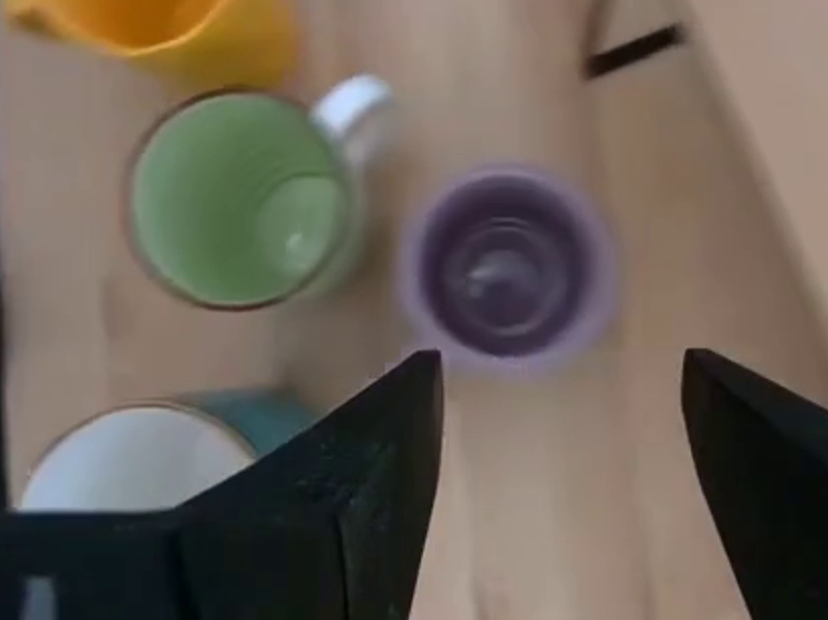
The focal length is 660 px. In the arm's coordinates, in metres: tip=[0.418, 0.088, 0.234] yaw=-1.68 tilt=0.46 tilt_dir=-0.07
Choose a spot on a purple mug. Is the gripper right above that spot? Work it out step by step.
Purple mug: pixel (508, 272)
Going straight down, the gripper lands at: (544, 348)
Gap right in the picture ~ -0.015 m
Gap up in the picture ~ 0.032 m
Picture right, in the arm's axes = (cos(yaw), sin(yaw)) = (cos(-1.68), sin(-1.68)) = (-0.109, -0.994)
Picture up, in the arm's axes = (-sin(yaw), cos(yaw)) = (0.994, -0.109)
Move = gap right * picture right + gap up * picture up = -0.015 * (-0.109, -0.994) + 0.032 * (0.994, -0.109) = (0.033, 0.011) m
New position = tip + move = (0.418, 0.088) + (0.033, 0.011) = (0.451, 0.099) m
Distance to move = sqrt(0.033**2 + 0.011**2) = 0.035 m
Lined up (within 0.02 m)? 0.035 >= 0.02, so no
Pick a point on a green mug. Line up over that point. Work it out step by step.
Green mug: pixel (246, 198)
Going straight down, the gripper lands at: (544, 348)
Gap right in the picture ~ -0.142 m
Gap up in the picture ~ 0.070 m
Picture right, in the arm's axes = (cos(yaw), sin(yaw)) = (cos(-1.68), sin(-1.68)) = (-0.109, -0.994)
Picture up, in the arm's axes = (-sin(yaw), cos(yaw)) = (0.994, -0.109)
Move = gap right * picture right + gap up * picture up = -0.142 * (-0.109, -0.994) + 0.070 * (0.994, -0.109) = (0.085, 0.134) m
New position = tip + move = (0.418, 0.088) + (0.085, 0.134) = (0.503, 0.222) m
Distance to move = sqrt(0.085**2 + 0.134**2) = 0.159 m
Lined up to begin with (within 0.02 m)? 0.159 >= 0.02, so no
